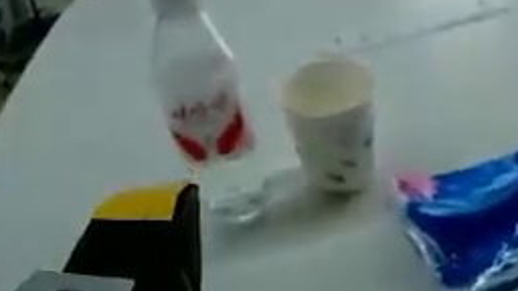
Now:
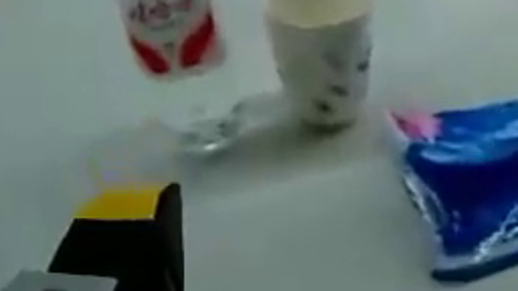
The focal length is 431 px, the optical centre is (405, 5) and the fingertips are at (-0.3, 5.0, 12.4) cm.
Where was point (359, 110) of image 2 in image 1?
[367, 179]
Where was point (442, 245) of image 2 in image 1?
[442, 281]
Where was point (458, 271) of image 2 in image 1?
out of view
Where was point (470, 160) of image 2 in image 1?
[463, 211]
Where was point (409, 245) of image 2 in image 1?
[413, 287]
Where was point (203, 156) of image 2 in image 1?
[238, 225]
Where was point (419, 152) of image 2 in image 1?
[419, 208]
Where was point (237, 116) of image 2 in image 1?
[265, 190]
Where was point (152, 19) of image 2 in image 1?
[192, 117]
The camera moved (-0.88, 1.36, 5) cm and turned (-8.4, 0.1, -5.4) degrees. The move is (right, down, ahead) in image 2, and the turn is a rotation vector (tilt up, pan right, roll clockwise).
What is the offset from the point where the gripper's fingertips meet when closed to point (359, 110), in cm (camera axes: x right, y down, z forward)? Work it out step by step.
In image 1: (367, 179)
Lens distortion: too large to triangulate
Estimated depth ≈ 26.2 cm
Right of the camera ≈ -2.9 cm
Down from the camera ≈ 6.5 cm
From the fingertips = (right, down, depth) − fingertips = (-2.9, 6.5, 26.2) − (-0.3, 5.0, 12.4) = (-2.6, 1.5, 13.8) cm
Between the fingers? no
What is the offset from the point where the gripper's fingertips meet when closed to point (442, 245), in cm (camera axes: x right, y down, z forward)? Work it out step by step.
In image 1: (442, 281)
Lens distortion: too large to triangulate
Estimated depth ≈ 17.7 cm
Right of the camera ≈ 1.7 cm
Down from the camera ≈ 11.1 cm
From the fingertips = (right, down, depth) − fingertips = (1.7, 11.1, 17.7) − (-0.3, 5.0, 12.4) = (2.0, 6.1, 5.3) cm
Between the fingers? no
